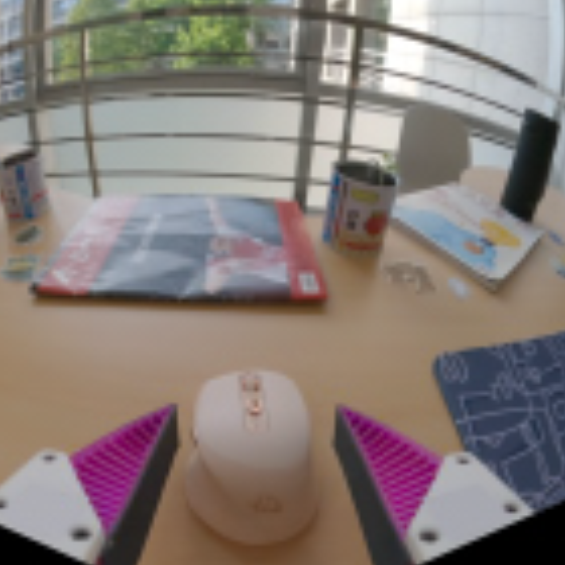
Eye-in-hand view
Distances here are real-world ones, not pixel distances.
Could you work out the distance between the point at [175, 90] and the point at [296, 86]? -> 59 centimeters.
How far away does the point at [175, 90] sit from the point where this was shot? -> 149 centimeters.
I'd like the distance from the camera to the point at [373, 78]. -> 149 centimeters.
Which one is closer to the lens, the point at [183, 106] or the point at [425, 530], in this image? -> The point at [425, 530].
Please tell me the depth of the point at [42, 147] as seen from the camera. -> 159 centimeters.
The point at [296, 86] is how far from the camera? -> 152 centimeters.
